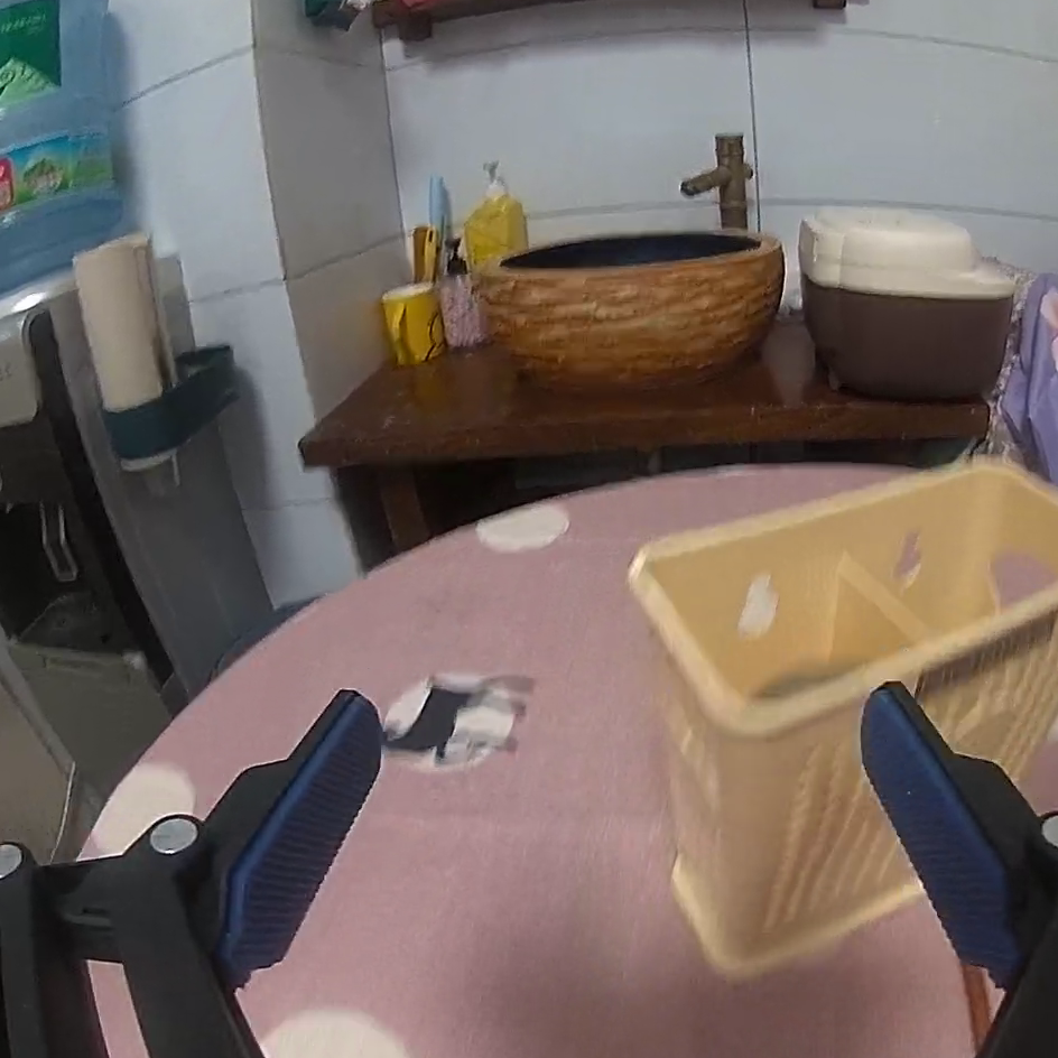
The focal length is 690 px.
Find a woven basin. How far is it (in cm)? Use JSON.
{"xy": [603, 313], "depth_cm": 68.2}
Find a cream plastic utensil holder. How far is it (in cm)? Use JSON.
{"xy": [783, 616], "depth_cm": 20.9}
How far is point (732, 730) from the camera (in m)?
0.132
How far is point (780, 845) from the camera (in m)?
0.161
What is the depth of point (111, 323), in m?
0.512
